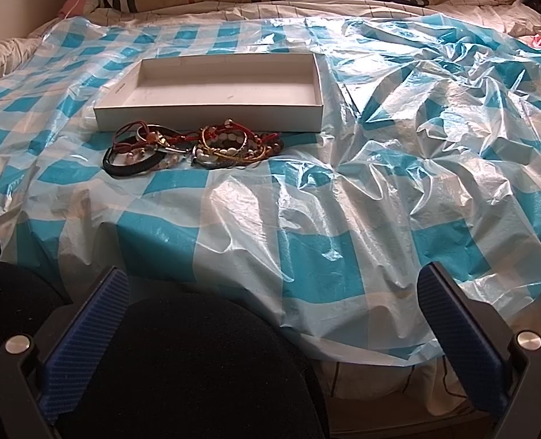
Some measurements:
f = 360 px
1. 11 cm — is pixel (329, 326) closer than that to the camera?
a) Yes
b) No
b
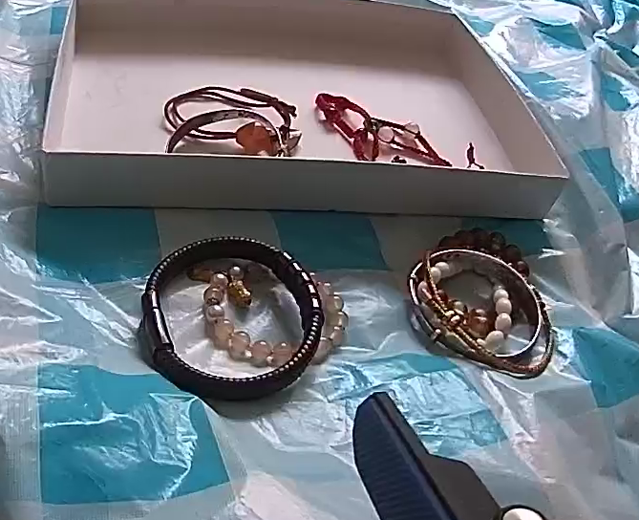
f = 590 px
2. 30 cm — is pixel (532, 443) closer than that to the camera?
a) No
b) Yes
b
